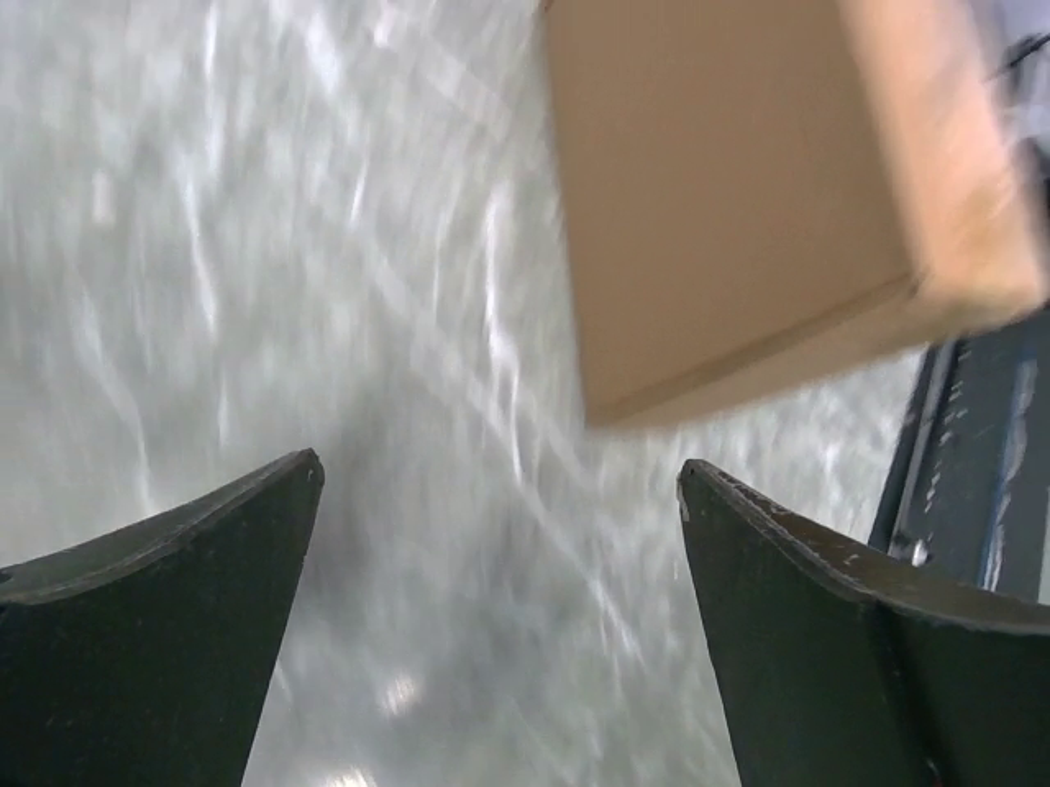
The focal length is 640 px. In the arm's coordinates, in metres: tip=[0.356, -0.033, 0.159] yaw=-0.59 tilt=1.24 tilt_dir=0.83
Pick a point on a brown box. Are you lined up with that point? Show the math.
Brown box: at (747, 197)
Spot straight below the gripper: (377, 539)
Offset right in the picture ≈ 0.101 m
Offset up in the picture ≈ 0.116 m
Picture right, in the arm's axes = (cos(yaw), sin(yaw)) = (cos(-0.59), sin(-0.59)) = (0.831, -0.556)
Picture up, in the arm's axes = (-sin(yaw), cos(yaw)) = (0.556, 0.831)
Move = offset right * picture right + offset up * picture up = 0.101 * (0.831, -0.556) + 0.116 * (0.556, 0.831) = (0.148, 0.040) m
New position = tip + move = (0.356, -0.033) + (0.148, 0.040) = (0.504, 0.007) m
Length of the move = sqrt(0.148^2 + 0.040^2) = 0.153 m
Lined up (within 0.02 m)? 0.153 >= 0.02, so no
